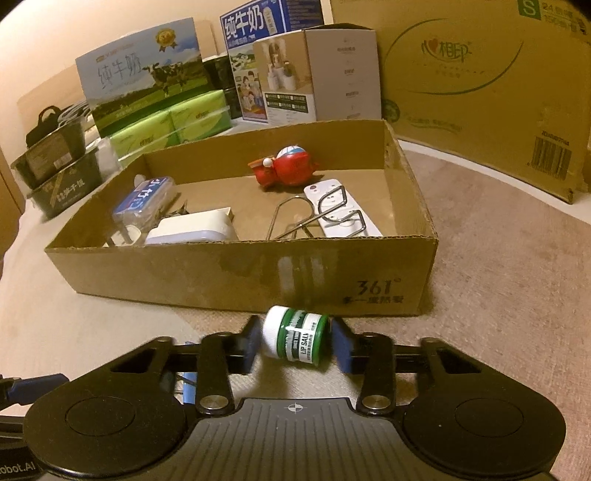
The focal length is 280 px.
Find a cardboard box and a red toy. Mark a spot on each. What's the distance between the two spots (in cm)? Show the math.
Cardboard box: at (366, 276), depth: about 14.7 cm
Red toy: at (292, 167), depth: about 27.9 cm
Gap across the image: about 11.1 cm
Depth gap = 27.9 - 14.7 = 13.2 cm
Straight-line distance = sqrt(gap across the image^2 + depth gap^2) = sqrt(11.1^2 + 13.2^2) = 17.2 cm
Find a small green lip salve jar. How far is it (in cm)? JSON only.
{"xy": [292, 333], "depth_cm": 12.8}
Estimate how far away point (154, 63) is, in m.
0.420
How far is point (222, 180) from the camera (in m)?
0.354
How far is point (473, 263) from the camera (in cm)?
19.0
